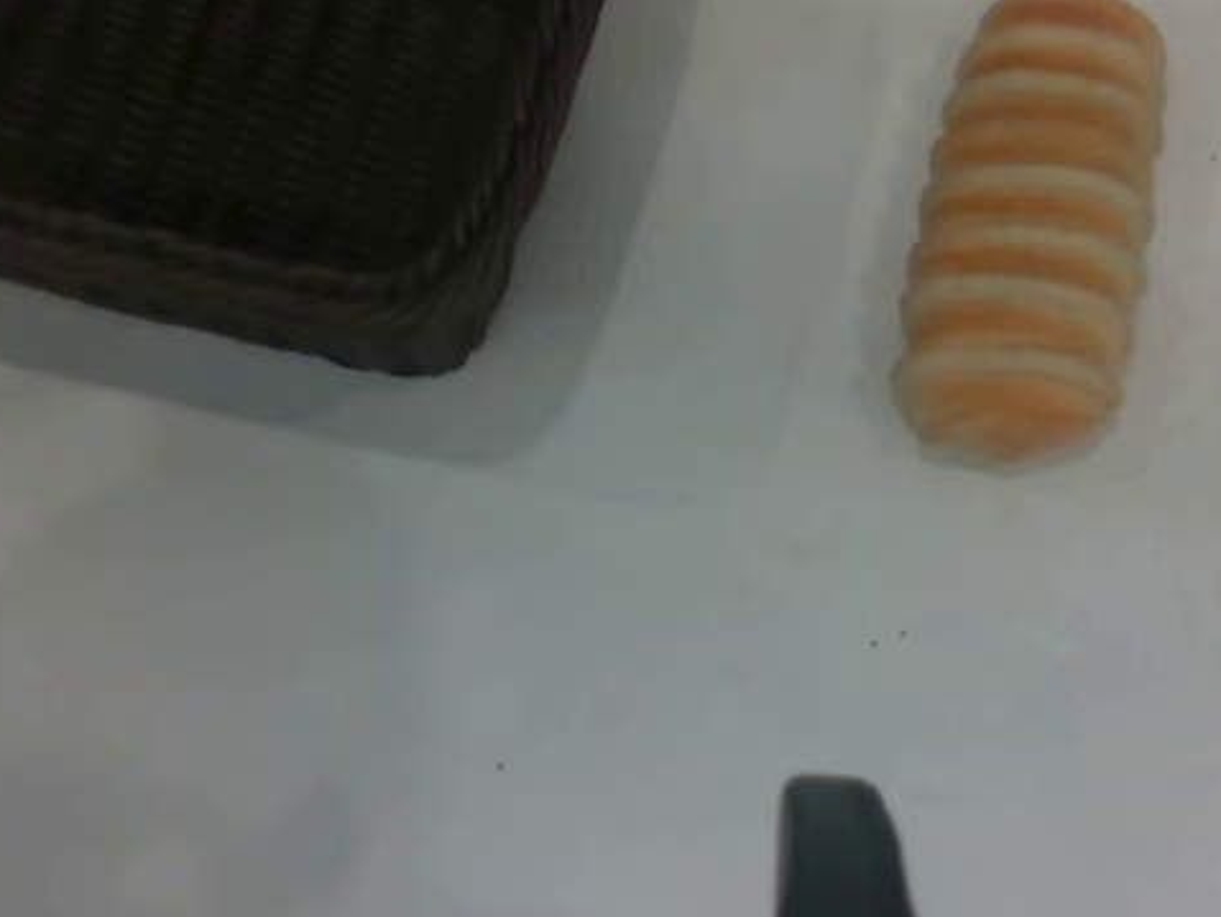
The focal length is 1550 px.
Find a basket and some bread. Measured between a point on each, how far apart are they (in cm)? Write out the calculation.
Basket: pixel (246, 106), depth ≈ 50.5 cm
Bread: pixel (1023, 269), depth ≈ 42.4 cm
Offset in the image plane ≈ 23.7 cm
Depth offset = 50.5 − 42.4 = 8.1 cm
Total distance = √(offset in the image plane² + depth offset²) = √(23.7² + 8.1²) = 25.0 cm
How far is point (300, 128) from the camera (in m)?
0.500
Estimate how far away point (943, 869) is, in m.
0.417
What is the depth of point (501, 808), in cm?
43.9
